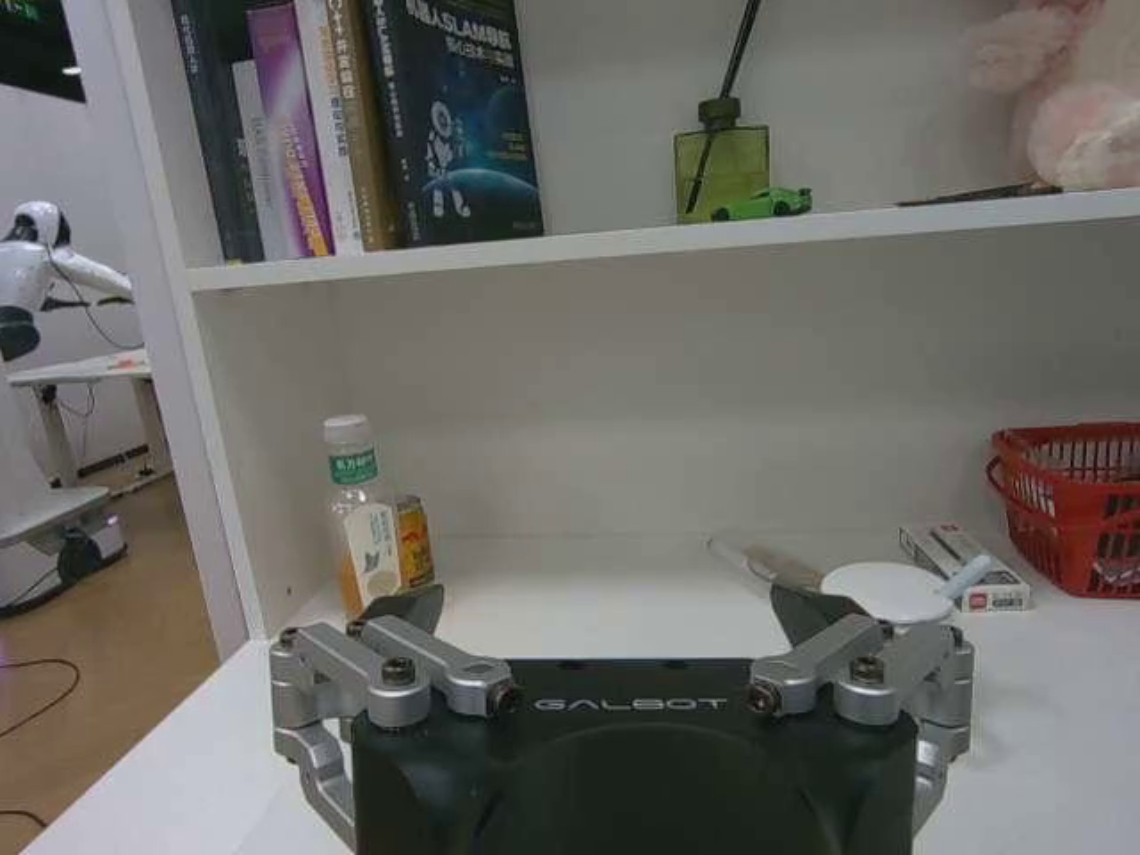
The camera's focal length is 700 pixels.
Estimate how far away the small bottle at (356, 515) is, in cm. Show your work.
Physical span: about 5.6 cm
Opposite edges: (330, 517), (396, 513)
Apparent span = sqrt((396 - 330)^2 + (517 - 513)^2) = 66 px
Distance = focal length * physical span / apparent span = 700 * 5.6 / 66 = 59.4 cm
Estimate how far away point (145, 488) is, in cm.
371.8
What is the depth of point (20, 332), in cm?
248.4
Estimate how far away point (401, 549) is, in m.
0.641
